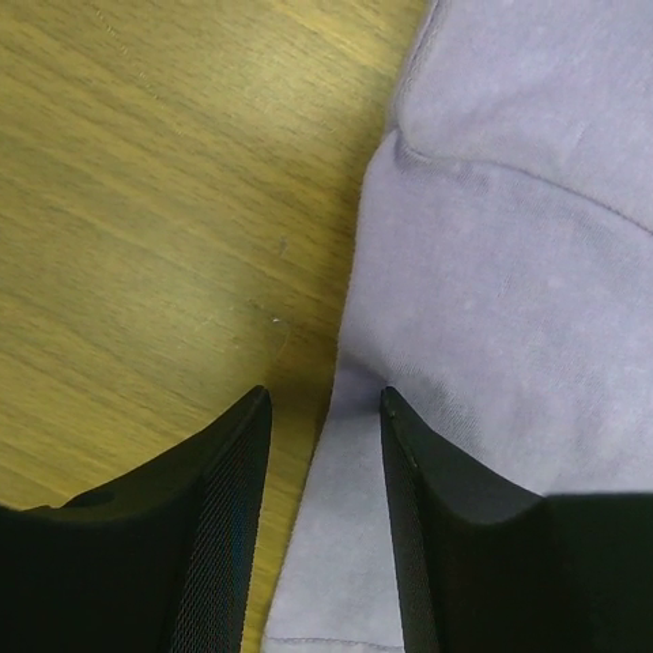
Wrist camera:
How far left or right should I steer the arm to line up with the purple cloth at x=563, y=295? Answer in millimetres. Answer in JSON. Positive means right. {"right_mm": 65}
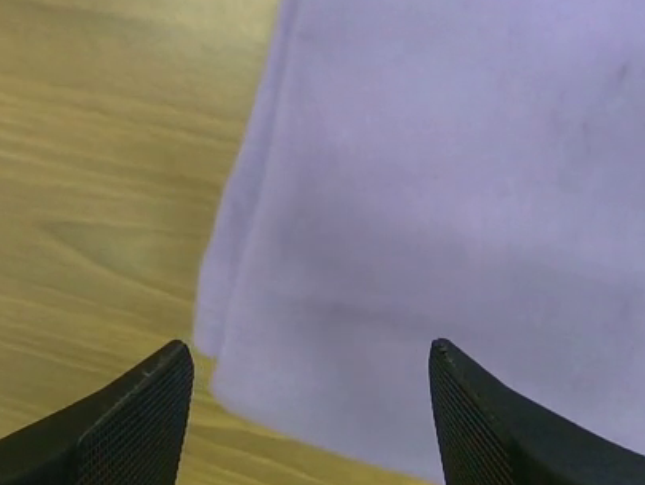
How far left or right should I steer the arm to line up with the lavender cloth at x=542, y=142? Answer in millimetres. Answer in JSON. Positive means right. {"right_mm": 72}
